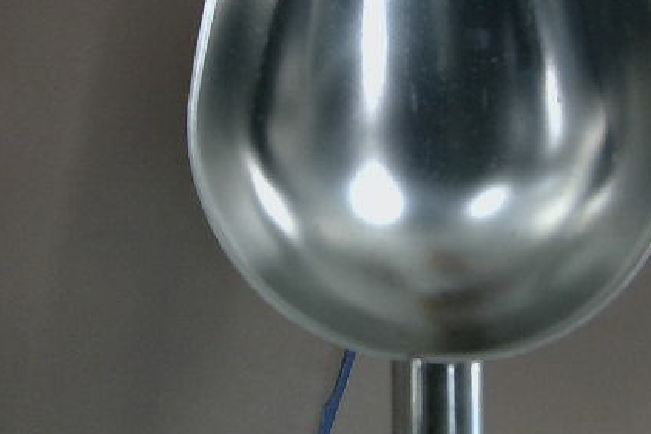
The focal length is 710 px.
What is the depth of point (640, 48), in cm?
17.7
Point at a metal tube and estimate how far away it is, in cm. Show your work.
Position in the image: (438, 400)
Edge pixels: (394, 430), (482, 430)
Span in the image = 482 - 394 = 88 px
Physical span: about 1.6 cm
Depth = focal length * physical span / span in the image = 710 * 1.6 / 88 = 12.9 cm
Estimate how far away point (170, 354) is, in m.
0.411
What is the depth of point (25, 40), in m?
0.346
